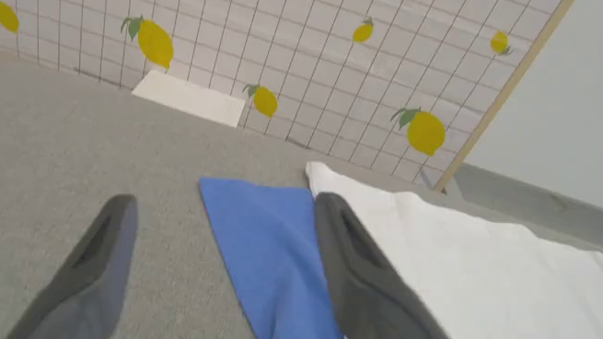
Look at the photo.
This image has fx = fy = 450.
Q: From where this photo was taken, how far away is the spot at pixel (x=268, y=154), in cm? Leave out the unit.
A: 45.7
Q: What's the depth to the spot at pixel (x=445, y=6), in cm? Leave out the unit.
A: 87.7
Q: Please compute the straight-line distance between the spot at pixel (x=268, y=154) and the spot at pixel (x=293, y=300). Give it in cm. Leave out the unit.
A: 18.4
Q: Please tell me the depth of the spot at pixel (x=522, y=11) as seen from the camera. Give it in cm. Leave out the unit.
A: 88.0
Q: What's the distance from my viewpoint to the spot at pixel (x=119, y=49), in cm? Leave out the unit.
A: 94.0
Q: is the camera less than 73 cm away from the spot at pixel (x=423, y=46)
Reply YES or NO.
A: NO
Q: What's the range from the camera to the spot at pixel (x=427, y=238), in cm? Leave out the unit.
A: 42.8
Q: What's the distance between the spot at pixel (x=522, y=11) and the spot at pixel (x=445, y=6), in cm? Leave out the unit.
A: 13.0
